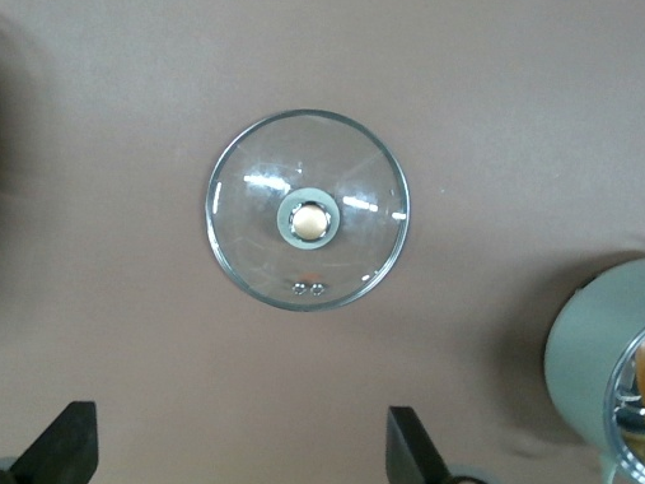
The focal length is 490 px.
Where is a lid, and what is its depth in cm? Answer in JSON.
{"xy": [308, 208], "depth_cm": 53.1}
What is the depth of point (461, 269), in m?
0.601
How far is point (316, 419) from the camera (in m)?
0.641
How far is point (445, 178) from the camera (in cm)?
58.1
